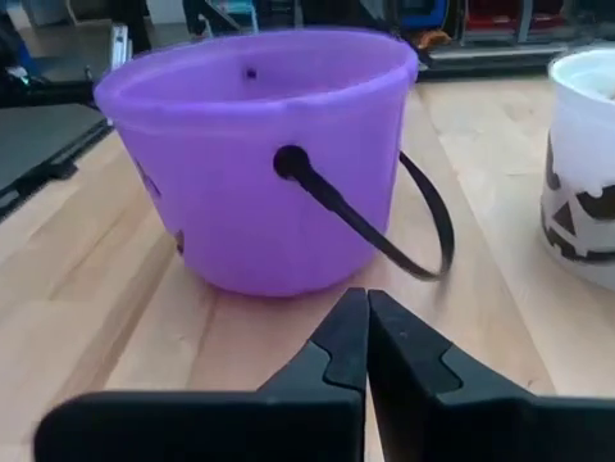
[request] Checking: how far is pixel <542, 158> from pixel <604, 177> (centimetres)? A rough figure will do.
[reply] 20 cm.
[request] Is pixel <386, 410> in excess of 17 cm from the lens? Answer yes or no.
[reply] No.
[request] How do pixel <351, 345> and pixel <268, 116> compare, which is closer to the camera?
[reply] Pixel <351, 345>.
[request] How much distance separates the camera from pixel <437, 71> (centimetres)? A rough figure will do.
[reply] 63 cm.
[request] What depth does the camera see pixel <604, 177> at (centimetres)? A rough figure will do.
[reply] 21 cm.
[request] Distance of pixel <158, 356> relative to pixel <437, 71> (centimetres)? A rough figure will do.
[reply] 58 cm.
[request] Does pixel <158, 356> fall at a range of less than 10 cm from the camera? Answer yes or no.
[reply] No.
